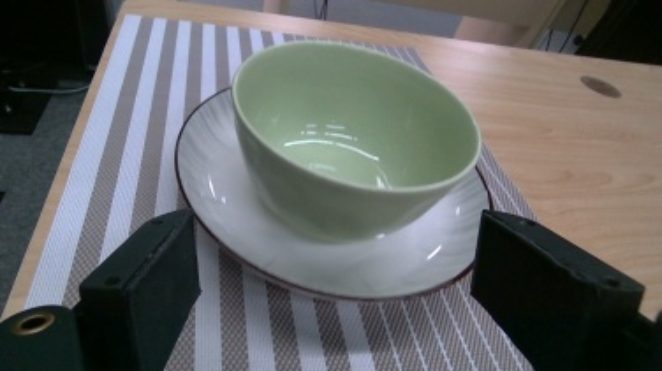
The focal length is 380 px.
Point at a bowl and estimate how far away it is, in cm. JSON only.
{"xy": [358, 134], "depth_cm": 25.2}
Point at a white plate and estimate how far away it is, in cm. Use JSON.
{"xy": [400, 264], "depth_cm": 20.8}
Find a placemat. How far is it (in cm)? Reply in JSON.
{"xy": [286, 356], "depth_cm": 16.9}
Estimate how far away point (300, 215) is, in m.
0.176
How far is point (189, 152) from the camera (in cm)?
20.8
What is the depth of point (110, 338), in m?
0.063
